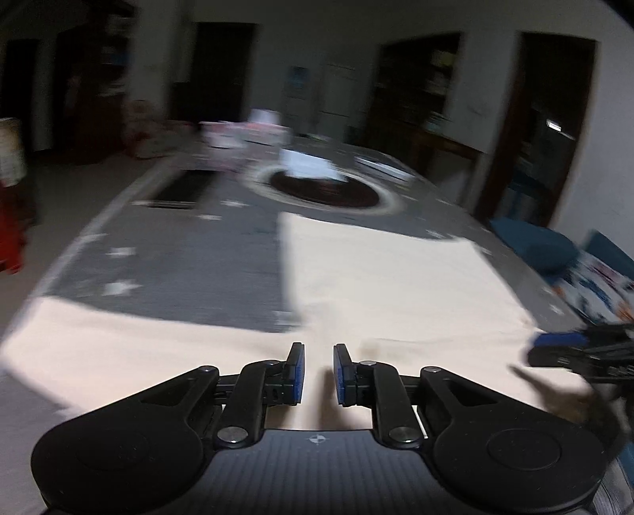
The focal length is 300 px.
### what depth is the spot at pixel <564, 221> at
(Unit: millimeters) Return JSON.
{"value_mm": 1466}

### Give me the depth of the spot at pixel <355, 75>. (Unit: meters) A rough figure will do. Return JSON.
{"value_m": 3.82}

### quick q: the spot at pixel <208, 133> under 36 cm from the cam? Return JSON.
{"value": false}

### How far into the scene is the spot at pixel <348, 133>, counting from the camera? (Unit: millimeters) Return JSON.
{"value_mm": 4391}

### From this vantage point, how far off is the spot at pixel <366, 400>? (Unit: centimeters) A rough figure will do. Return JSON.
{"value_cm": 10}

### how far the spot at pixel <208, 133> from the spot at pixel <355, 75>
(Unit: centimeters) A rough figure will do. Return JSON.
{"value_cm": 425}

